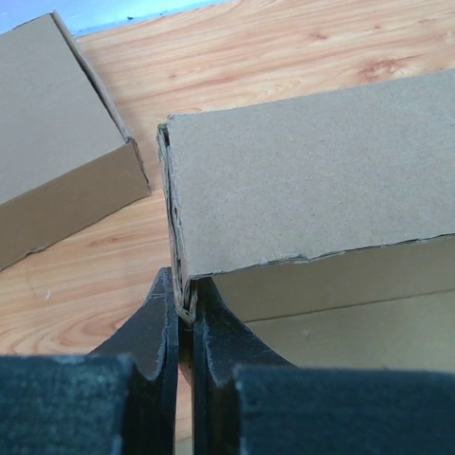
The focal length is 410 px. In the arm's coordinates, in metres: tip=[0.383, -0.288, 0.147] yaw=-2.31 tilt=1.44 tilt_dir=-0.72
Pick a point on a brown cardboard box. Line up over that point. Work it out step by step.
Brown cardboard box: at (376, 203)
Going straight down, the gripper lands at: (186, 279)
Offset right in the picture ≈ 0.058 m
Offset up in the picture ≈ 0.004 m
Picture right, in the arm's axes = (cos(yaw), sin(yaw)) = (cos(-2.31), sin(-2.31)) = (-0.674, -0.739)
Picture up, in the arm's axes = (-sin(yaw), cos(yaw)) = (0.739, -0.674)
Move = offset right × picture right + offset up × picture up = 0.058 × (-0.674, -0.739) + 0.004 × (0.739, -0.674) = (-0.036, -0.046) m
Target = tip + move = (0.383, -0.288) + (-0.036, -0.046) = (0.347, -0.334) m
Distance to move = √((-0.036)² + (-0.046)²) = 0.058 m
Already lined up (within 0.02 m)? 0.058 ≥ 0.02, so no
